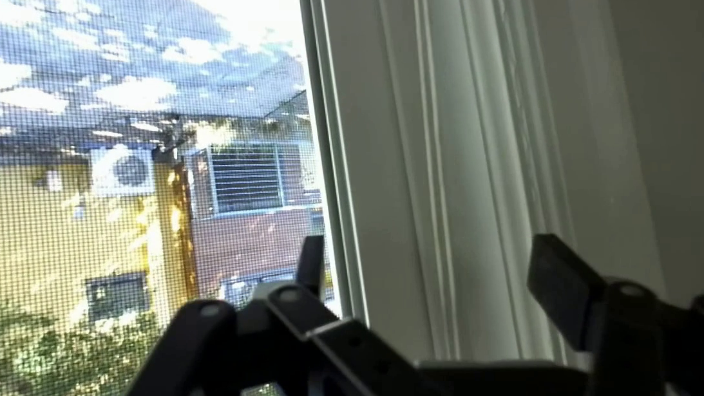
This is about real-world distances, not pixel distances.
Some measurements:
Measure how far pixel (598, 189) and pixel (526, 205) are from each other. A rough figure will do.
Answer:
5 centimetres
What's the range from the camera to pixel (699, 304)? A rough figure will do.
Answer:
12 centimetres
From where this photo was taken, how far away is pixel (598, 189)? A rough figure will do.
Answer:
24 centimetres
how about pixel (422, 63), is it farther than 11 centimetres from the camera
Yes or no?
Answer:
Yes
